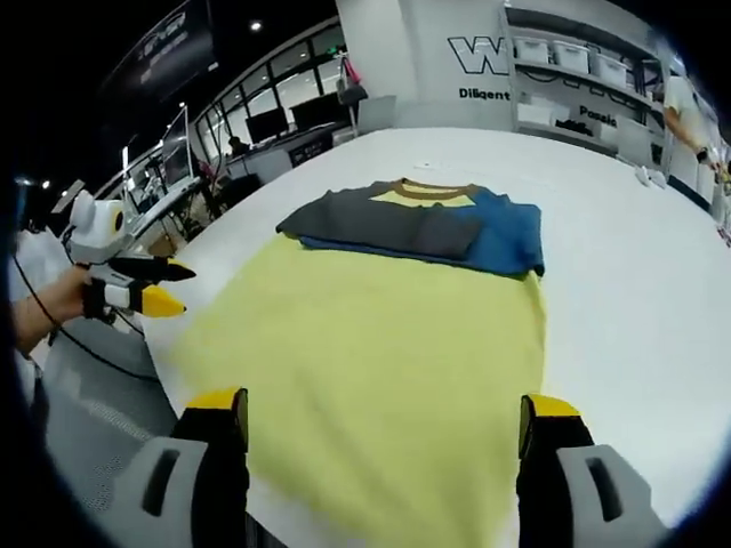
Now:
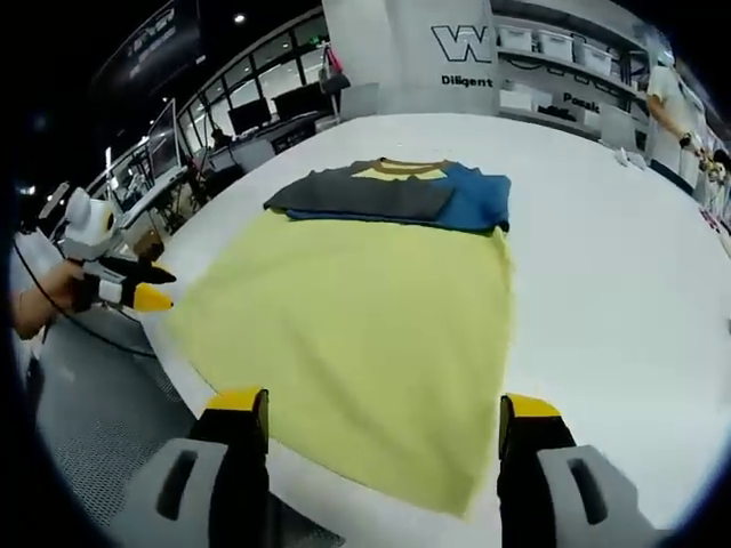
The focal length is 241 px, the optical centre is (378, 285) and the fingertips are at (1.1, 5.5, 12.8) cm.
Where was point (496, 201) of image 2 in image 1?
[529, 239]
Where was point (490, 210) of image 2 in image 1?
[524, 250]
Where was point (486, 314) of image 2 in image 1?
[517, 375]
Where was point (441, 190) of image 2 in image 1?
[469, 222]
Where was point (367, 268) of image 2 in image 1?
[388, 315]
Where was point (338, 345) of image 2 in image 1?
[356, 403]
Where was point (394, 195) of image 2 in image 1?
[418, 227]
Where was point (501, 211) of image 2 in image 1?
[536, 252]
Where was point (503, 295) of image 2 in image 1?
[536, 351]
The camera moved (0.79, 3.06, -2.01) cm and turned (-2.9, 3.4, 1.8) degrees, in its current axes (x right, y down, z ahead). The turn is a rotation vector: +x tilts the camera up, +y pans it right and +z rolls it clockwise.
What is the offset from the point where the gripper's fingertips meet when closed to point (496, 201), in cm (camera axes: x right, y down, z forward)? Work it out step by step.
In image 1: (529, 239)
Lens distortion: too large to triangulate
Depth by eye ≈ 24.8 cm
Right of the camera ≈ 13.8 cm
Down from the camera ≈ -9.9 cm
Offset = (right, down, depth) - fingertips = (13.8, -9.9, 24.8) - (1.1, 5.5, 12.8) = (12.7, -15.4, 12.0) cm
If I closed now, would that point be between the fingertips? no
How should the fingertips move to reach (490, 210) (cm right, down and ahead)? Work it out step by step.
In image 1: (524, 250)
Lens distortion: too large to triangulate
Depth by eye ≈ 24.1 cm
Right of the camera ≈ 12.5 cm
Down from the camera ≈ -8.4 cm
Offset = (right, down, depth) - fingertips = (12.5, -8.4, 24.1) - (1.1, 5.5, 12.8) = (11.4, -13.9, 11.3) cm
If I closed now, would that point be between the fingertips? no
